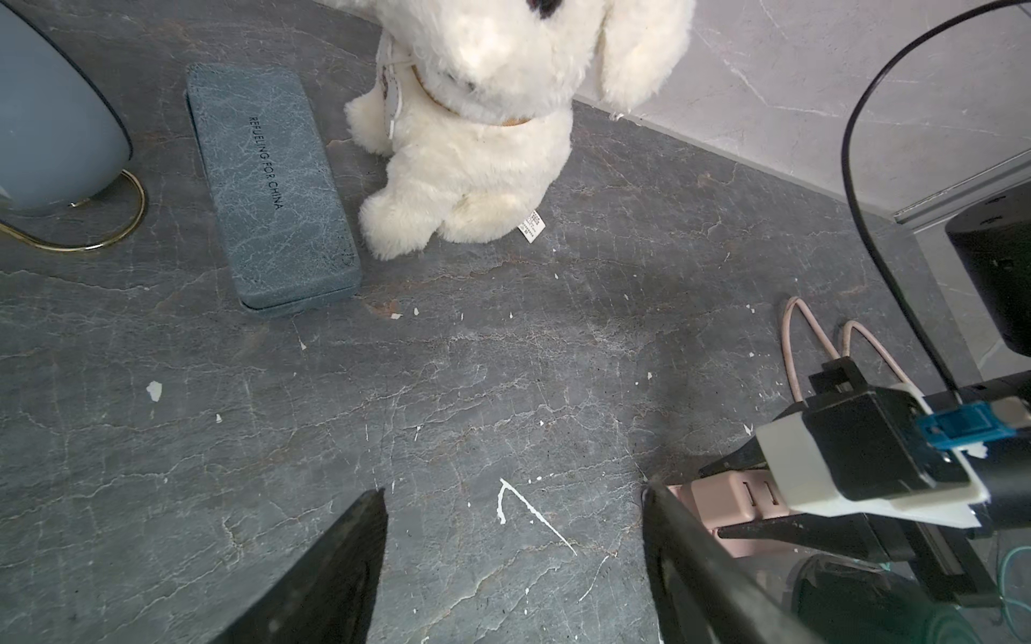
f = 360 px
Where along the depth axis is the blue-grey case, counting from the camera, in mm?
approximately 212 mm
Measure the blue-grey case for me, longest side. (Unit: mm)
approximately 161 mm
